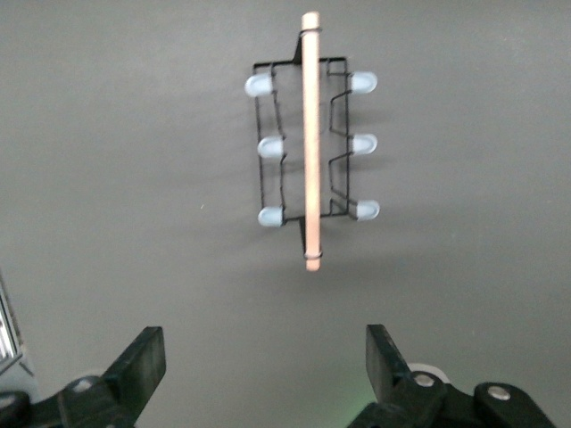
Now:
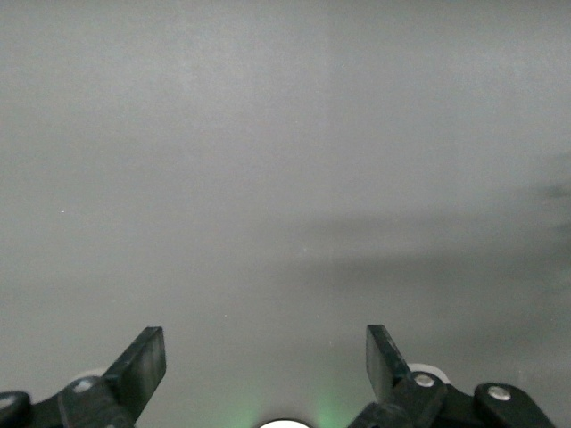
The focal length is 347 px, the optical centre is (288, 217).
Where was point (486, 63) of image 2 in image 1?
out of view
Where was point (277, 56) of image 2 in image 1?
[439, 32]
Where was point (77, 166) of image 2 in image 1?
[221, 157]
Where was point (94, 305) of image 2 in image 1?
[230, 306]
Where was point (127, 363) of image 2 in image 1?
on the gripper
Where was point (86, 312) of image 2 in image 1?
[222, 314]
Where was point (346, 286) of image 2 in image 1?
[495, 273]
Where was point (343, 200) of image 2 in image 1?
[498, 182]
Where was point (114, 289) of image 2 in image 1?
[253, 288]
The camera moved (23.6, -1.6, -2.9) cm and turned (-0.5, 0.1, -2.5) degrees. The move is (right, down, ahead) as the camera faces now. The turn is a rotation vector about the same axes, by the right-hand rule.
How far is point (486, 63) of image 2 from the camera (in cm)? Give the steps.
In image 1: out of view, so can't triangulate
Depth by eye ~ 51.1 cm
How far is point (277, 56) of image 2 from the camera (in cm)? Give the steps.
In image 1: (439, 32)
Lens distortion: small
Corrected for the turn = (439, 32) rotated by (0.5, -0.1, 2.5) degrees = (447, 35)
Shift in x = 447 - 277 = 170 px
Pixels from centre = 447 - 288 = 159 px
Depth = (focal length * move right - pixels from centre * move ahead) / shift = (347 * 23.6 - 159 * (-2.9)) / 170 = (8189.2 - (-461.1)) / 170 = 8650.3 / 170 = 50.9 cm
